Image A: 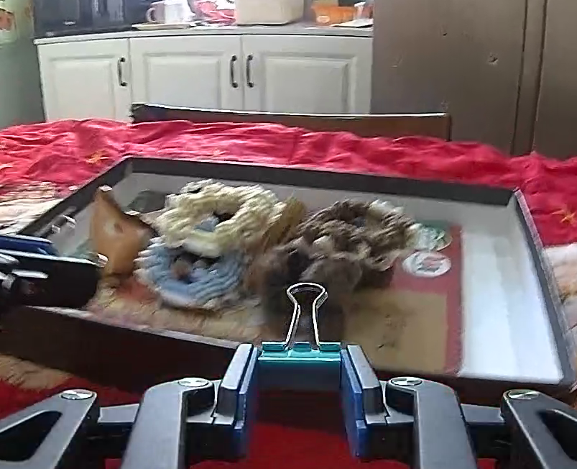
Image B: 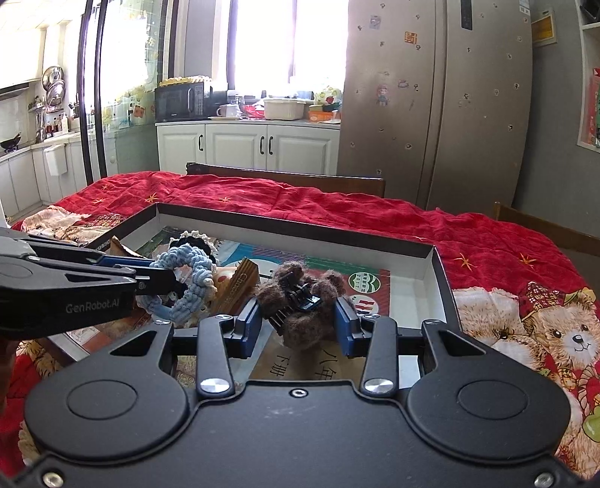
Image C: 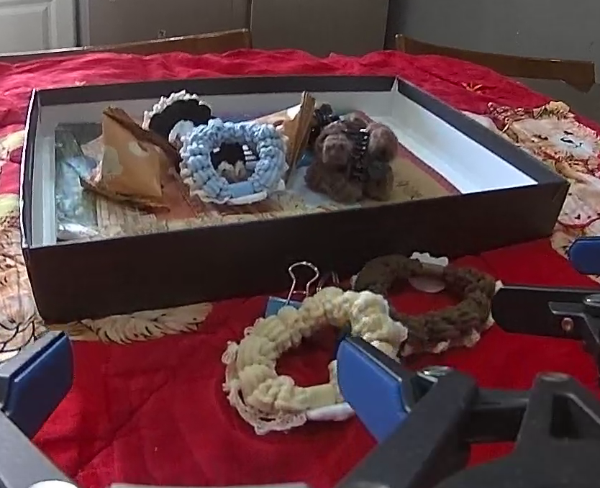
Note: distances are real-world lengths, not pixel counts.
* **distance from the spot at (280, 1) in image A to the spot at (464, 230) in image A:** 161.1 cm
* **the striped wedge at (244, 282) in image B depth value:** 17.9 cm
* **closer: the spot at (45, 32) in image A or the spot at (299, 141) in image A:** the spot at (299, 141) in image A
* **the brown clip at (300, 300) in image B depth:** 13.6 cm
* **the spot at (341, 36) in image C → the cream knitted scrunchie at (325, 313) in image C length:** 148.3 cm
